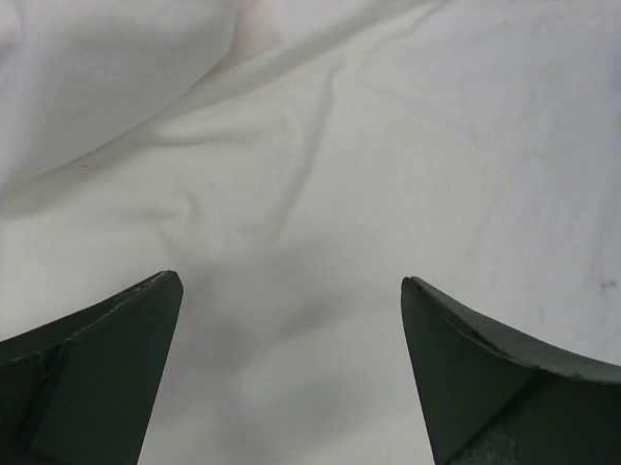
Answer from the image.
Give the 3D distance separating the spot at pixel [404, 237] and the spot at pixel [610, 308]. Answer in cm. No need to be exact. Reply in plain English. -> The estimated distance from the spot at pixel [610, 308] to the spot at pixel [404, 237] is 18 cm.
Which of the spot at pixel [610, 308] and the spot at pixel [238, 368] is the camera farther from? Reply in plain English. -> Between the spot at pixel [238, 368] and the spot at pixel [610, 308], the one that lies farther from the camera is the spot at pixel [610, 308].
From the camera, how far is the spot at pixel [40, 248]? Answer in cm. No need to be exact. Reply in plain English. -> Relative to the camera, the spot at pixel [40, 248] sits at a depth of 19 cm.
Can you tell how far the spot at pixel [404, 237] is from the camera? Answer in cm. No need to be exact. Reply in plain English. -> Along the camera's viewing axis, the spot at pixel [404, 237] is 25 cm out.
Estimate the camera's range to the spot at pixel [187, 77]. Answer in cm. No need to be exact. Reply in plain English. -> The picture puts the spot at pixel [187, 77] at a depth of 17 cm.
